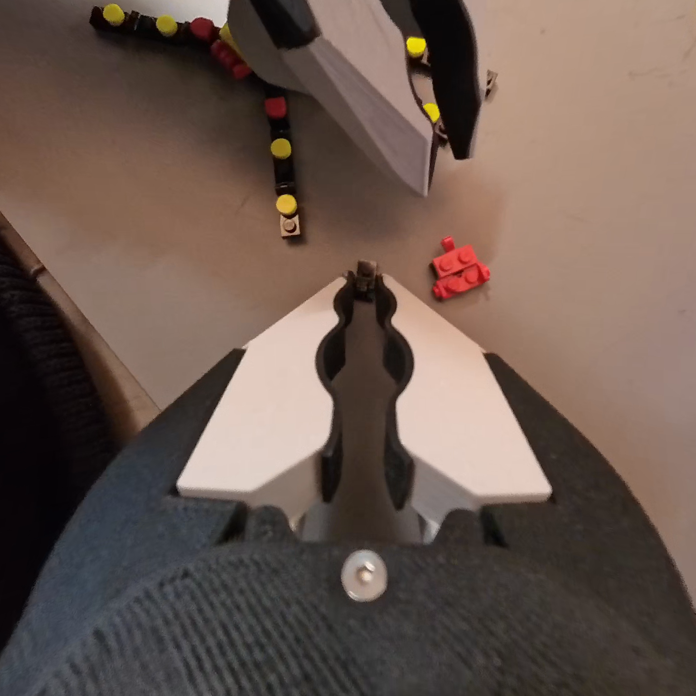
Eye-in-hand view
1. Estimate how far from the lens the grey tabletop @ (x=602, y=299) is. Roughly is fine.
15 cm
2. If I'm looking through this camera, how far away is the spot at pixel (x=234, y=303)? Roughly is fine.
16 cm
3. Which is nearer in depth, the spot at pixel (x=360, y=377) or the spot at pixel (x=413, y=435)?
the spot at pixel (x=413, y=435)
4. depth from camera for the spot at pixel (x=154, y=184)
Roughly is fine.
16 cm
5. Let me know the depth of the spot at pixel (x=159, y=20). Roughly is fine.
15 cm
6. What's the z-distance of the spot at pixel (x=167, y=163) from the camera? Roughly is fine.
16 cm
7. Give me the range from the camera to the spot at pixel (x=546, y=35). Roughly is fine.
15 cm
